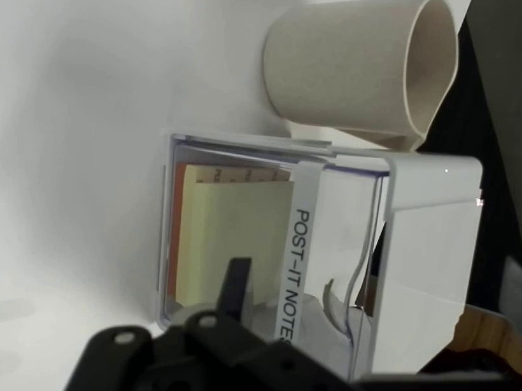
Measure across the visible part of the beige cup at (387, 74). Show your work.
True size ~ 12.4 cm
Opposite edges: (264, 83), (456, 70)
Size in the image = sqrt((456 - 264)**2 + (83 - 70)**2) = 192 px
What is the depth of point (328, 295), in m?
0.196
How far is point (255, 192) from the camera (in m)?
0.268
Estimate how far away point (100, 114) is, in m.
0.223
